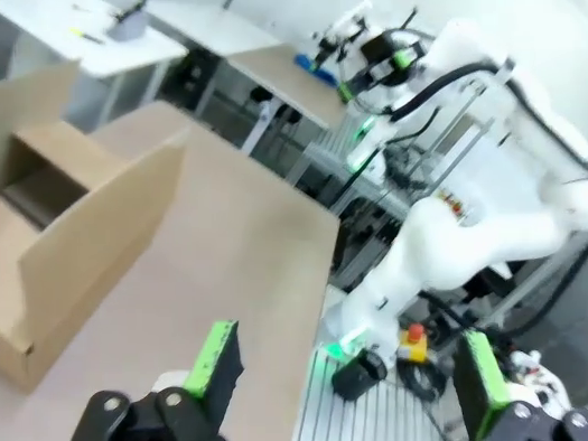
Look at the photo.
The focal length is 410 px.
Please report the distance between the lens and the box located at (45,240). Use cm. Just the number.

29.1

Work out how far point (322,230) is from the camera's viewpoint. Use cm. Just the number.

99.9

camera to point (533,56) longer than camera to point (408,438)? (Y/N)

Y

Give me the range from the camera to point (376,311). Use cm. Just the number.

87.7

